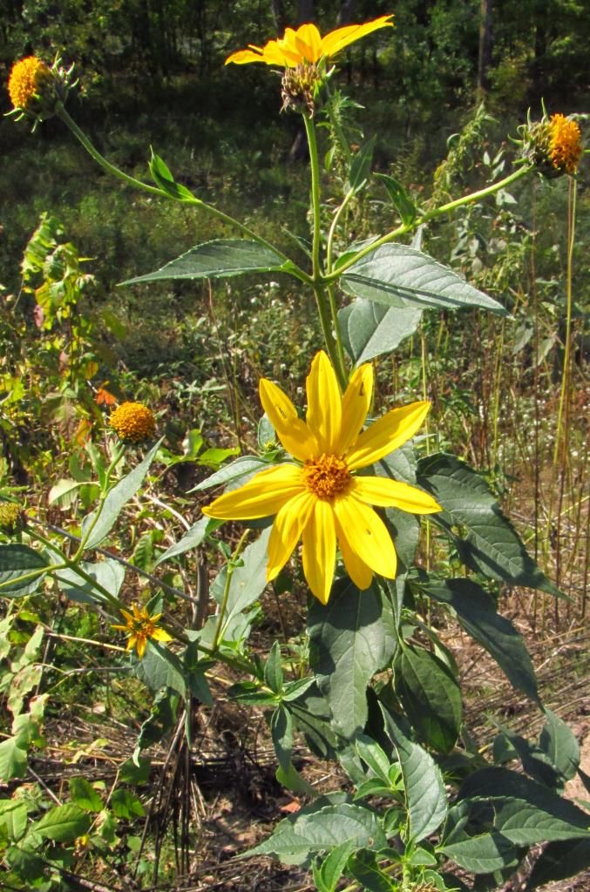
Give me the depth of the yellow petal located at (320, 550). Answer: Around 38.4 cm.
Between the green stem located at (185, 199) and the yellow petal located at (320, 550), what's the distance? Answer: Around 12.9 cm.
I'd like to know the distance between the wilted flower head located at (552, 145) and the lance-shaped leaf located at (219, 261). Answer: Around 12.4 cm.
Less than 20 cm between the lens and the green stem located at (185, 199)? Answer yes or no. Answer: No.
